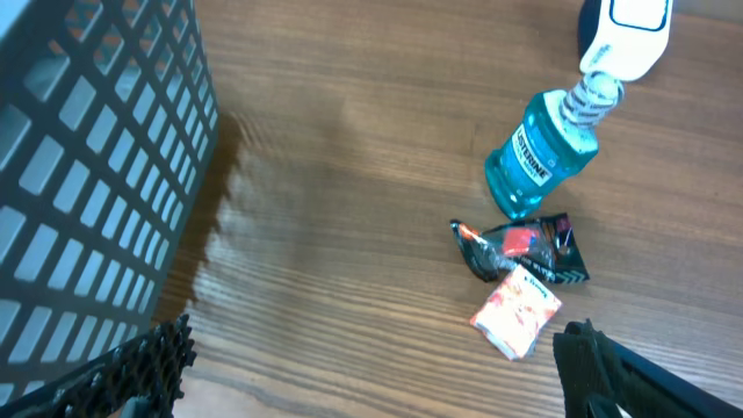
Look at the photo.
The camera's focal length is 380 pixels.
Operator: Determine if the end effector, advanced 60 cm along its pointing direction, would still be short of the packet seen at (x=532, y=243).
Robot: no
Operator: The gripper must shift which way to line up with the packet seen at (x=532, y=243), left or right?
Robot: right
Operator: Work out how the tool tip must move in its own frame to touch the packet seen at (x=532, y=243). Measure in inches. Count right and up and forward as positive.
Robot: 6.4, -4.9, 10.1
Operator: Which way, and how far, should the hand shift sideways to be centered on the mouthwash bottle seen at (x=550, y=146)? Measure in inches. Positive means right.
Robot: 5.9
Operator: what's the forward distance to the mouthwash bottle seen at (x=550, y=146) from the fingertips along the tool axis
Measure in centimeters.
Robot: 23.7
